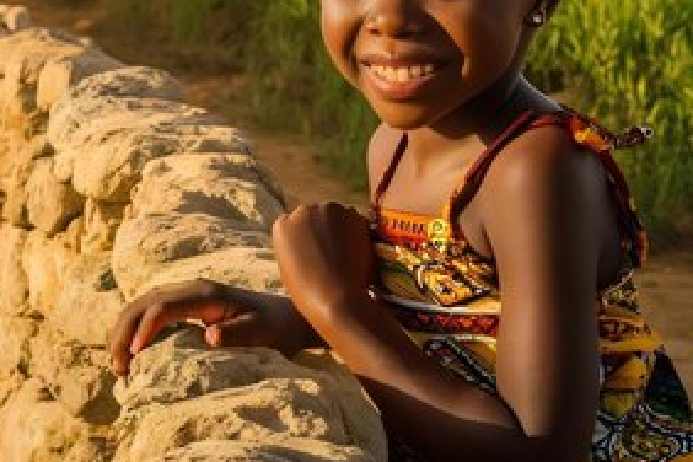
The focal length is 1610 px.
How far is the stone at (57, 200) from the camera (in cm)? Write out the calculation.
Edges: (35, 162), (77, 216)
Actual size: about 16.8 cm
Apparent size = sqrt((77 - 35)^2 + (216 - 162)^2) = 68 px
Depth = focal length * actual size / apparent size = 1610 * 16.8 / 68 = 397.8 cm
